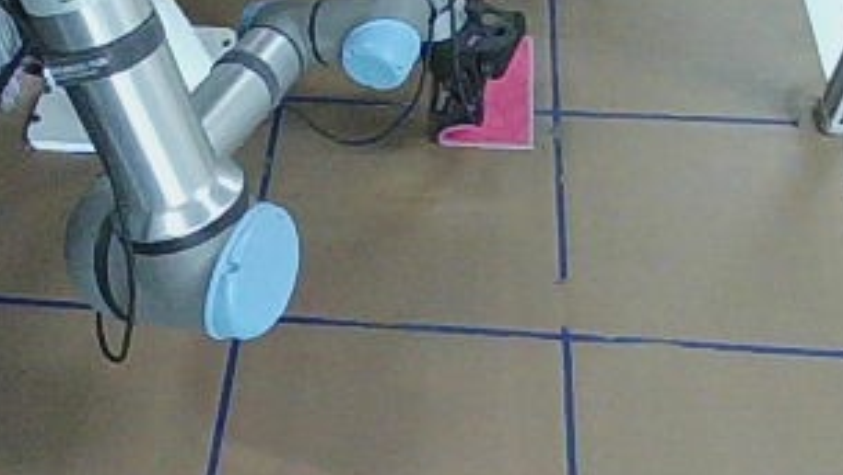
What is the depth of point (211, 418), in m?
1.170
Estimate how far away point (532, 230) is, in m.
1.342
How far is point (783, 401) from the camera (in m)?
1.188
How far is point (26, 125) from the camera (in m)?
1.444
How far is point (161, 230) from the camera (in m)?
0.804
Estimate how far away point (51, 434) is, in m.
1.159
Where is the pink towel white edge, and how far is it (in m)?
(509, 122), 1.446 m
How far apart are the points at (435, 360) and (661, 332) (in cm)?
28.1
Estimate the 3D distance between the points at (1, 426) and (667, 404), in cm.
76.8
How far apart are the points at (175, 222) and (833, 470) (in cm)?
78.0
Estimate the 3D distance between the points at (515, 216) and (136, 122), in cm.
69.4
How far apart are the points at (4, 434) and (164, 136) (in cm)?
53.9
